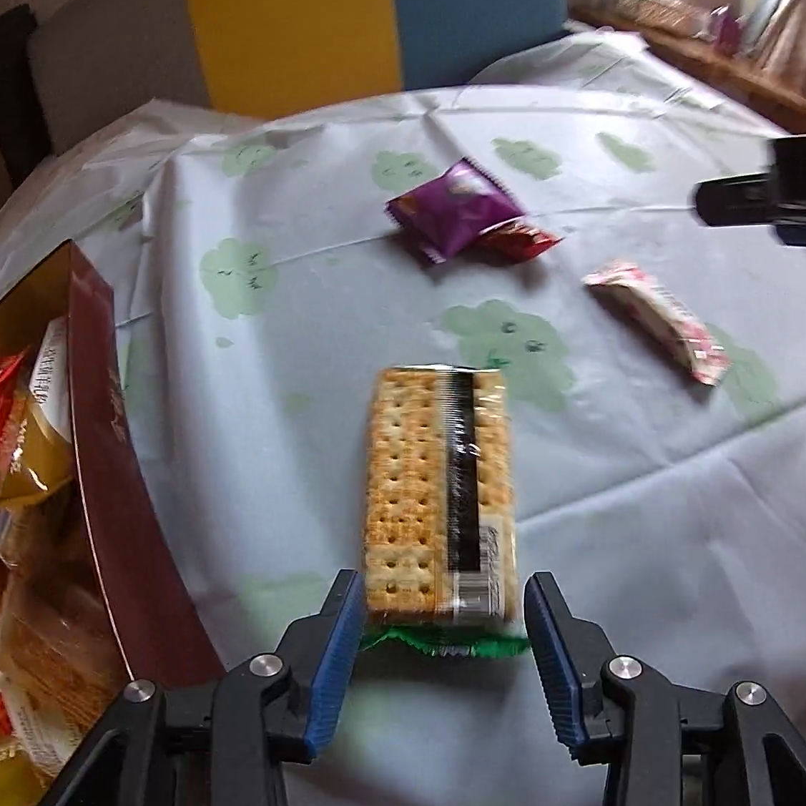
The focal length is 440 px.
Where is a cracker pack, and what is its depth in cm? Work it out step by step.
Pixel: (436, 482)
Opposite edges: (365, 499), (513, 499)
Apparent span = 513 - 365 = 148 px
Real span ≈ 4.4 cm
Distance from the camera = focal length · real span / apparent span = 440 · 4.4 / 148 = 13.1 cm
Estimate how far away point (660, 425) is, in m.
0.163
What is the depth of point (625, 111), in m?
0.290
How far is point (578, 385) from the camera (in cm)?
17.0
